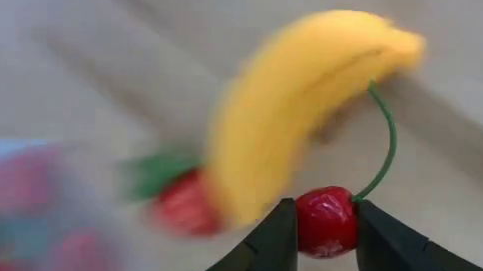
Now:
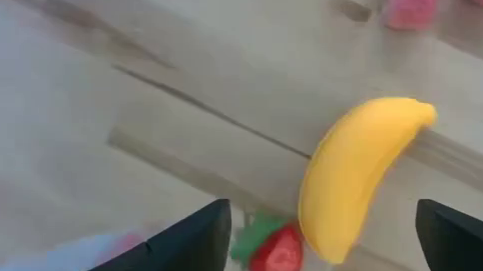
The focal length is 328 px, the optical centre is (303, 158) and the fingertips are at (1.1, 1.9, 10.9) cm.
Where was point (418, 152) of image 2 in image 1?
[391, 107]
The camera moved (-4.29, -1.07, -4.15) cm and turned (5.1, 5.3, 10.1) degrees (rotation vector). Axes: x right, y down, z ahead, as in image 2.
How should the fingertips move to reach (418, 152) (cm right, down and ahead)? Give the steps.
Same point in image 1: (391, 107)
Lens distortion: small
Without the rotation = (391, 107) rotated by (-5.1, -5.3, -10.1) degrees = (351, 126)
Disparity in x = 351 - 418 = -67 px
Pixels from centre = 351 - 303 = 48 px
Depth = (focal length · move right - pixels from centre · move ahead) / disparity = (328 · (-4.29) - 48 · (-4.15)) / (-67) = (-1407.12 - (-199.2)) / (-67) = -1207.92 / (-67) = 18.0 cm
Right of the camera = (x - centre x) · depth / focal length = (418 - 303) · 18.0 / 328 = 6.3 cm
Down from the camera = (y - centre y) · depth / focal length = (152 - 158) · 18.0 / 328 = -0.3 cm
From the fingertips = (right, down, depth) - fingertips = (6.3, -0.3, 18.0) - (1.1, 1.9, 10.9) = (5.2, -2.2, 7.1) cm
Between the fingers? no
